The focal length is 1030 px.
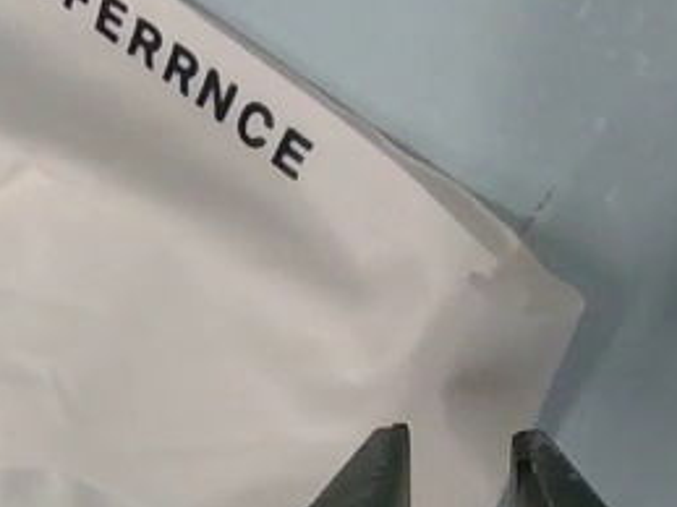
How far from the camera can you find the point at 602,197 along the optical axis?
0.152 meters

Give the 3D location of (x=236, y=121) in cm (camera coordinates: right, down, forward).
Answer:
(-1.7, -2.3, 18.3)

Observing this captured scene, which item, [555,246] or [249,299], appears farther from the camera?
[249,299]

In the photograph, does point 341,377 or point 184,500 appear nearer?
point 341,377

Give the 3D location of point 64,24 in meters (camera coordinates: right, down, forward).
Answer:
(-0.049, -0.041, 0.198)

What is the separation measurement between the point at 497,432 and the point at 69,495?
0.358 ft

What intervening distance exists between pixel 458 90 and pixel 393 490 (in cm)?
6.8

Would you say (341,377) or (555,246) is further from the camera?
(341,377)

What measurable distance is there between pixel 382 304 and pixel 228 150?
0.127ft

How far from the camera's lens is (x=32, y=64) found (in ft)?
0.670

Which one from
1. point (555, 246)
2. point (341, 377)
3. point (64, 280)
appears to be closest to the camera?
point (555, 246)

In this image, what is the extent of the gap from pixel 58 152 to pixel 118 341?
0.039 meters

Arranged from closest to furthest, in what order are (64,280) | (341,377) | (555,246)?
(555,246) < (341,377) < (64,280)

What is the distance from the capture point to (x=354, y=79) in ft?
0.559

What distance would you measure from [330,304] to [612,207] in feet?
0.181

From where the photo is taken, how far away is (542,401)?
0.166m

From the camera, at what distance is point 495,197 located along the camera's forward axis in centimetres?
16.1

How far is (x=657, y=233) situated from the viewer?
0.488ft

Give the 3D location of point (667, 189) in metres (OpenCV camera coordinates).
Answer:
(0.048, -0.009, 0.146)

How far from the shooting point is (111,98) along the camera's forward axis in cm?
19.7

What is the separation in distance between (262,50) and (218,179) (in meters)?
0.025

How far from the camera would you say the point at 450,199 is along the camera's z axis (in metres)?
0.165

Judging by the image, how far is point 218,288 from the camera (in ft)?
0.642
